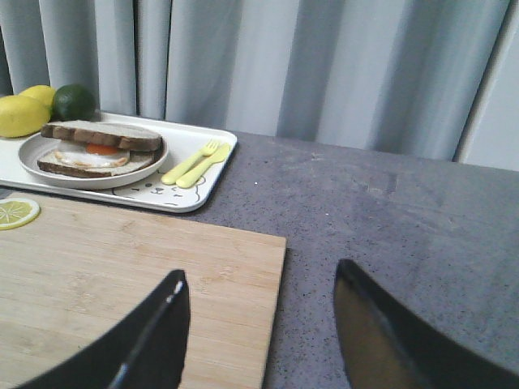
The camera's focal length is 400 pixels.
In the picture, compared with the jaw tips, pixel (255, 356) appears lower.
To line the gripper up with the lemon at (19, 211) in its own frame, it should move 26.1 centimeters to the left and 10.7 centimeters down.
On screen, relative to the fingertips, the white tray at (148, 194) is higher.
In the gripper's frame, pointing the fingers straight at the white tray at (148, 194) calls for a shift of 14.7 centimeters to the left and 12.3 centimeters down.
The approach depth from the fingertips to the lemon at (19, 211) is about 29.6 centimeters.
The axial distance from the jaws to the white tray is 38.6 centimeters.
